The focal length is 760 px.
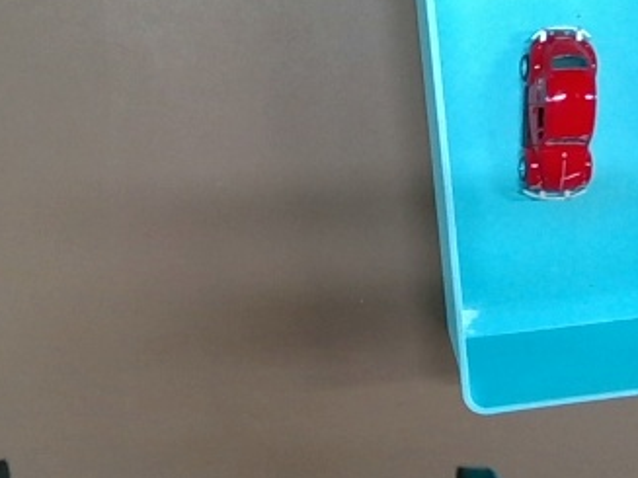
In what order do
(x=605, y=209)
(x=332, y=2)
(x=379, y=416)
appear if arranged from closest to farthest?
1. (x=332, y=2)
2. (x=605, y=209)
3. (x=379, y=416)

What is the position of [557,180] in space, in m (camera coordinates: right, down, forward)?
(0.161, -0.040, 0.516)

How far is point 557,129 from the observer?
1.639 feet

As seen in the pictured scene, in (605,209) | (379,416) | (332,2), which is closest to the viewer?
(332,2)

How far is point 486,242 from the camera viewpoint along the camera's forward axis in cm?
55.3

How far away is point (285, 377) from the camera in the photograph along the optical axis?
22.68 inches

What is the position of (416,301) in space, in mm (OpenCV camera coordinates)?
(72, 46, 563)

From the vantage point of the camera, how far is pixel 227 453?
1.936 feet

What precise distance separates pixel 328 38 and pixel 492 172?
0.150m

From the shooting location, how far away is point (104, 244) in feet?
1.808

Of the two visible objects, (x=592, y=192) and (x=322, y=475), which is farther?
(x=322, y=475)

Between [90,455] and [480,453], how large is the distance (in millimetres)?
303

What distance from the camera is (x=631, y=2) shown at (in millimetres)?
515

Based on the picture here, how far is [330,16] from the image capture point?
516mm

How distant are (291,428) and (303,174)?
0.646 ft

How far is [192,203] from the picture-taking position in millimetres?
545

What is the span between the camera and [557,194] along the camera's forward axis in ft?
1.731

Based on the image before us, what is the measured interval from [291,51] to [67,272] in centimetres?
23.1

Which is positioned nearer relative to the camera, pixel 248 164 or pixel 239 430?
pixel 248 164

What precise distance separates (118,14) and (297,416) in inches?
12.76

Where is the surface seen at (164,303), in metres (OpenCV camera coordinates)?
(-0.115, 0.048, 0.562)

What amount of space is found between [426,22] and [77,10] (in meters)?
0.246

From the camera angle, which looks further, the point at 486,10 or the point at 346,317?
the point at 346,317
